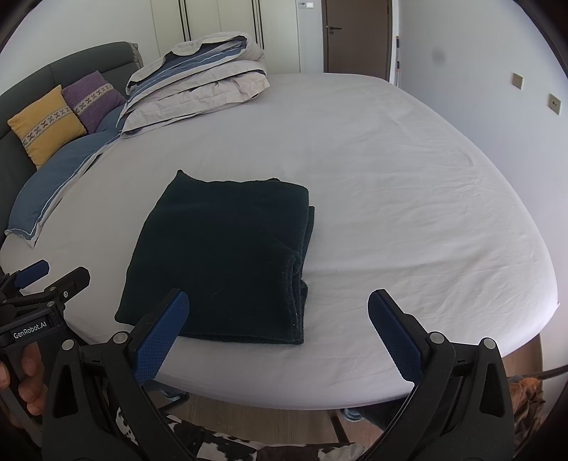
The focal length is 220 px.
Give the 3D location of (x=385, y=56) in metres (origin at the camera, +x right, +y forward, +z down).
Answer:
(1.336, 1.886, -2.190)

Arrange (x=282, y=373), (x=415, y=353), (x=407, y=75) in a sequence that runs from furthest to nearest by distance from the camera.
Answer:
(x=407, y=75) > (x=282, y=373) > (x=415, y=353)

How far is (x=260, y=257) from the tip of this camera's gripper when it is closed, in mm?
119

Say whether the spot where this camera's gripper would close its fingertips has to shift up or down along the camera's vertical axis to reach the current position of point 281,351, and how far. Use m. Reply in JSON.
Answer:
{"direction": "down", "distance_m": 0.097}

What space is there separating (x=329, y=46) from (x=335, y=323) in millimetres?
2946

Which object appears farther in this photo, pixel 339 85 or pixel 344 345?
pixel 339 85

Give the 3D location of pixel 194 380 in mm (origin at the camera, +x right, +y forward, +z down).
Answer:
(-96, 196, 170)

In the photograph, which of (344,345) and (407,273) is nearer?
(344,345)

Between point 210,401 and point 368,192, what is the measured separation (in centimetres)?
78.0

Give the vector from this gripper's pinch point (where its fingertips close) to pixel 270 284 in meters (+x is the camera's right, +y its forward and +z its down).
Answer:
(-0.010, 0.097, 0.020)

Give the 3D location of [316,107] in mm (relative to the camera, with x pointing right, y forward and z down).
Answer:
(133, 699, -441)

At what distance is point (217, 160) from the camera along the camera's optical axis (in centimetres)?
48.9

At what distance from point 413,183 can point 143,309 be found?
517 millimetres

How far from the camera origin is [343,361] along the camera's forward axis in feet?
0.672

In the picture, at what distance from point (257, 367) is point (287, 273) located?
11.2 centimetres

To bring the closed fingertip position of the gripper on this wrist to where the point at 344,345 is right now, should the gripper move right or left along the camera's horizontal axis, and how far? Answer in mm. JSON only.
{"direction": "right", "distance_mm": 72}

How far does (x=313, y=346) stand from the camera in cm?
22.0

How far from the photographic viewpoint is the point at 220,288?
9.08 inches

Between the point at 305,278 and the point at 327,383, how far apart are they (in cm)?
13.5

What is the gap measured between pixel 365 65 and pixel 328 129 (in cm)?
252.0

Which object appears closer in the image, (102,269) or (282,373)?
(282,373)

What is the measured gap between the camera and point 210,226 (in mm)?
290

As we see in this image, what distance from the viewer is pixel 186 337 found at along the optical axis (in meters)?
0.231

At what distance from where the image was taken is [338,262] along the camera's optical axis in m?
0.290

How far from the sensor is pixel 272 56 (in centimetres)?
175.9

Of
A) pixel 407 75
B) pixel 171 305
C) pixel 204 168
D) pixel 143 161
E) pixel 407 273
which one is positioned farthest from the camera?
pixel 407 75

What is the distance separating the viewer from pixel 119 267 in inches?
11.95
